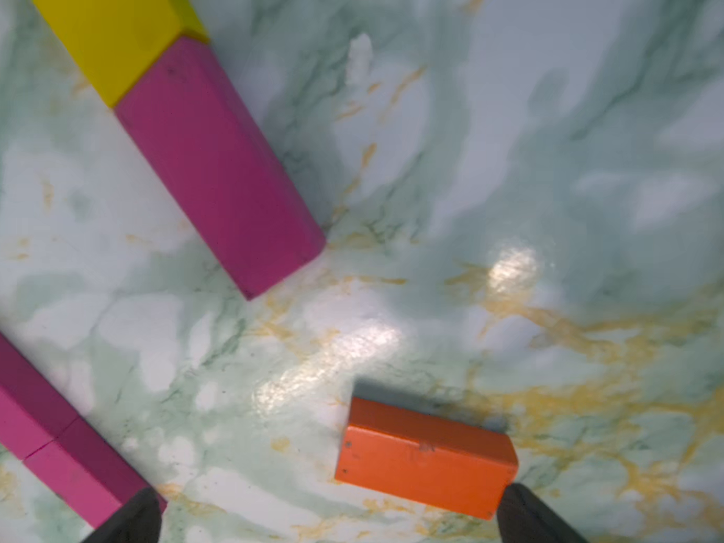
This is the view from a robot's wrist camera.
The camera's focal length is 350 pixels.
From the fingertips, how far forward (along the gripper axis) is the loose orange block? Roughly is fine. 26 millimetres
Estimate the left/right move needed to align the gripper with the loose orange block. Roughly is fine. 36 millimetres to the right
